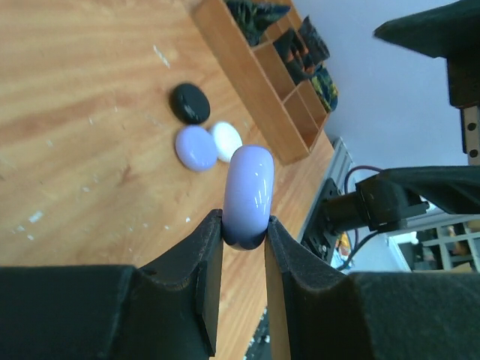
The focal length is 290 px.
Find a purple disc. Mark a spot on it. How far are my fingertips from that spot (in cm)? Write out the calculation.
Where the fingertips would meet: at (243, 219), depth ≈ 14.9 cm
Purple disc: at (249, 189), depth ≈ 11.8 cm
Ahead = object depth - fingertip depth = 11.8 - 14.9 = -3.1 cm
Right of the fingertips ≈ 0.3 cm
Down from the fingertips ≈ -1.6 cm
Distance = √(ahead² + right² + down²) = √((-3.1)² + 0.3² + (-1.6)²) = 3.5 cm
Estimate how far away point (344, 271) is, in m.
0.517
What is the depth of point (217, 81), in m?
0.401
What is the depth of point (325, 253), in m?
0.462
